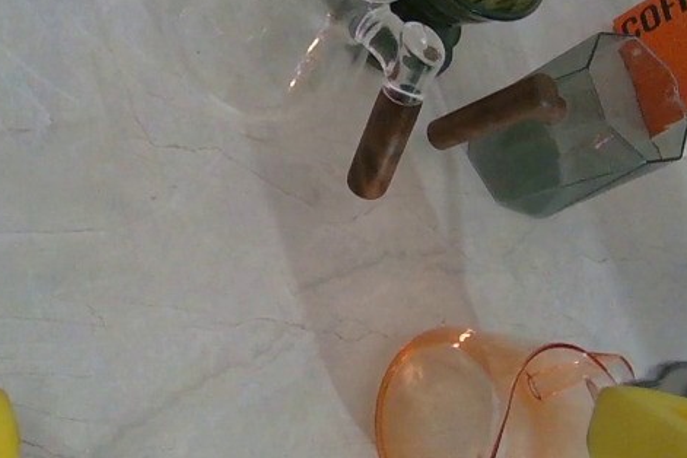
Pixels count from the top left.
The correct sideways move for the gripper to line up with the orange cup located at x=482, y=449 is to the right.
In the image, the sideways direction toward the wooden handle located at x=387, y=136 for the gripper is right.
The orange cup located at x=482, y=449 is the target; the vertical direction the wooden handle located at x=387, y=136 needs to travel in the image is down.
